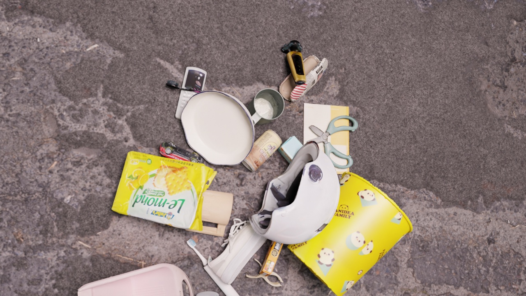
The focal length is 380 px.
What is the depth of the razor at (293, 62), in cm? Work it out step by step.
Opposite edges: (288, 42), (305, 82)
True span parallel to the image plane: about 12.0 cm
Apparent span = sqrt((305 - 288)^2 + (82 - 42)^2) = 43 px
Depth = focal length * true span / apparent span = 380 * 12.0 / 43 = 106.0 cm
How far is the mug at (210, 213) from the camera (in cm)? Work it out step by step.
Opposite edges: (215, 190), (206, 234)
True span parallel to the image plane: about 11.5 cm
Apparent span = sqrt((215 - 206)^2 + (234 - 190)^2) = 45 px
Depth = focal length * true span / apparent span = 380 * 11.5 / 45 = 97.1 cm
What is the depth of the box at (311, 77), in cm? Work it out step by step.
Opposite edges: (325, 57), (284, 98)
True span parallel to the image plane: about 16.5 cm
Apparent span = sqrt((325 - 284)^2 + (98 - 57)^2) = 58 px
Depth = focal length * true span / apparent span = 380 * 16.5 / 58 = 108.1 cm
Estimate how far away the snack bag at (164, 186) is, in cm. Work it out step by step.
Opposite edges: (119, 180), (202, 200)
True span parallel to the image plane: about 21.0 cm
Apparent span = sqrt((202 - 119)^2 + (200 - 180)^2) = 85 px
Depth = focal length * true span / apparent span = 380 * 21.0 / 85 = 93.9 cm
